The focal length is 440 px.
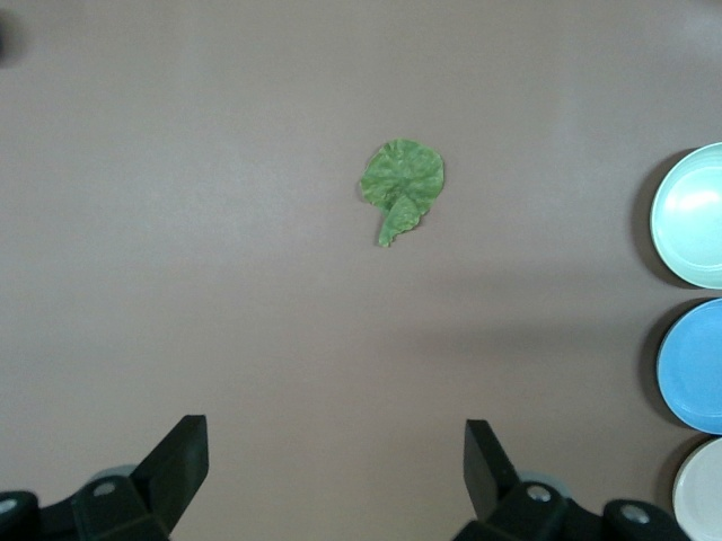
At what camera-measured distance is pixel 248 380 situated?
637 millimetres

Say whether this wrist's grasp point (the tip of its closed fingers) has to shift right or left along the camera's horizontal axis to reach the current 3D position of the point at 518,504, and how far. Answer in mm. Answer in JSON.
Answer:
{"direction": "right", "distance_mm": 46}

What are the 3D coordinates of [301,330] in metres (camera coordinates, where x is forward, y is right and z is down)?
(0.629, -0.090, 0.080)

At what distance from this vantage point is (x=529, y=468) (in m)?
0.65

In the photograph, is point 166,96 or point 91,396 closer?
point 166,96

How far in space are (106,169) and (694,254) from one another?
83.2cm

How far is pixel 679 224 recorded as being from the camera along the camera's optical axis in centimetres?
60.4

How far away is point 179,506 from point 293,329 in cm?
50.3

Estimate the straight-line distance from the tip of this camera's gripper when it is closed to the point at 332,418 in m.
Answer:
0.50

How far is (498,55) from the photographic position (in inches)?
23.29

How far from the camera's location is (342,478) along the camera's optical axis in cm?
64.9

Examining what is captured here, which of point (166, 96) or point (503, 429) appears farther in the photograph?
point (503, 429)

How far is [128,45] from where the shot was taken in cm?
59.4

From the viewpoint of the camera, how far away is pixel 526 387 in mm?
635

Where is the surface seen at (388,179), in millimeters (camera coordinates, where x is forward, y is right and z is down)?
(604, 33, -132)

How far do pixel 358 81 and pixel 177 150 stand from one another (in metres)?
0.27

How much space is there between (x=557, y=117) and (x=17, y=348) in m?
0.84

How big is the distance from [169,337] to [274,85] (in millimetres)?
388

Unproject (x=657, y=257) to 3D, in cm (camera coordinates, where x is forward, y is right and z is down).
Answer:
(61.6, 41.6, -2.5)

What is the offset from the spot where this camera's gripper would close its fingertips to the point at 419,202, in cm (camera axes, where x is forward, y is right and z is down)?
(43.9, 8.5, -16.3)

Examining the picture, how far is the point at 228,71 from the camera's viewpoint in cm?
59.6

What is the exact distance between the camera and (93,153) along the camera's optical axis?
608 mm

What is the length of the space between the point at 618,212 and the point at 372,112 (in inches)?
14.64

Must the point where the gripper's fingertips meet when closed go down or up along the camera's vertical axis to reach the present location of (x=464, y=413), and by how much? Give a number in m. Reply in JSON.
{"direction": "down", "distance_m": 0.140}
